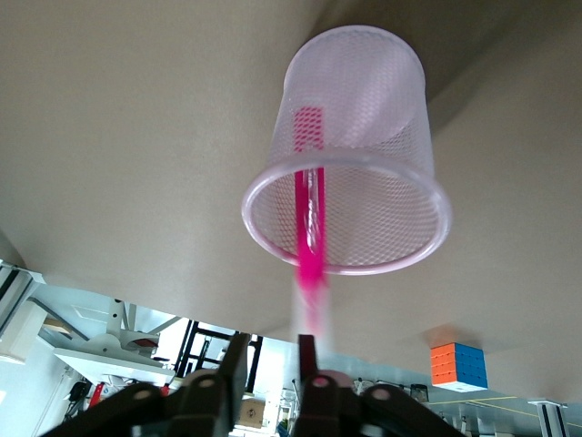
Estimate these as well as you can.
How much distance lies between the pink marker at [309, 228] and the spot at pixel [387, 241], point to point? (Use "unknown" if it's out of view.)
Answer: about 4.6 cm
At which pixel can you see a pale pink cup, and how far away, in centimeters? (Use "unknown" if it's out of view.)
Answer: [364, 118], 13.3 cm
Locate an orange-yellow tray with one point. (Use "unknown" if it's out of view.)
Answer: unknown
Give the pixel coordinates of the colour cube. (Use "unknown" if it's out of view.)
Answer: [457, 364]
